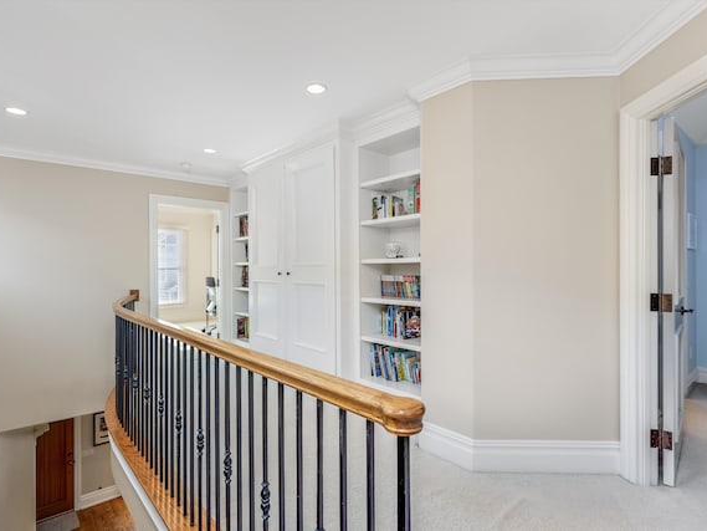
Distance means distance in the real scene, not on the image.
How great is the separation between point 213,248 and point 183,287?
90 cm

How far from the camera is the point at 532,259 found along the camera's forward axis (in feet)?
6.64

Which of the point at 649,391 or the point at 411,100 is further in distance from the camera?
the point at 411,100

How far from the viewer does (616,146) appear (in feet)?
6.51

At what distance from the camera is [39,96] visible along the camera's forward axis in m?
2.29

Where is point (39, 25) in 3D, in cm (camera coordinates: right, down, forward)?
(-141, -108, 163)

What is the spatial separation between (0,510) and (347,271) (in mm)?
4133

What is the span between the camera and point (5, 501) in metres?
3.61

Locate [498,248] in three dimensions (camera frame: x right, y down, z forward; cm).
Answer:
(78, -9, 204)

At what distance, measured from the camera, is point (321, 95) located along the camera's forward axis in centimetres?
238

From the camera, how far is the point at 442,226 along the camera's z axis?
2204 mm

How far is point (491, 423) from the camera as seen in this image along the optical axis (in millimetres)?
2041

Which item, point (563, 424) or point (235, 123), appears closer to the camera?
point (563, 424)

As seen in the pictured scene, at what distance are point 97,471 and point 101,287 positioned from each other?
303 cm

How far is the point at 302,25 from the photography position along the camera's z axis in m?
1.70

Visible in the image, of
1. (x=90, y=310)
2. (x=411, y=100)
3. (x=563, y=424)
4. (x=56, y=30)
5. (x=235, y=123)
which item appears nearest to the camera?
(x=56, y=30)

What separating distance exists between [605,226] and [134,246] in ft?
13.7

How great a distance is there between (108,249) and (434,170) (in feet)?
11.3

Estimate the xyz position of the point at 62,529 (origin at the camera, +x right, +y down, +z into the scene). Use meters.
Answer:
(-3.59, 3.25, 4.49)

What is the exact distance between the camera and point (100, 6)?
153 centimetres

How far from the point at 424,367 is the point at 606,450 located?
3.28 feet

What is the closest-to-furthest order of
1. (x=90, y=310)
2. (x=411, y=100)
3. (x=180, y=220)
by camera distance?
(x=411, y=100) < (x=90, y=310) < (x=180, y=220)

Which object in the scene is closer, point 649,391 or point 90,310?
point 649,391
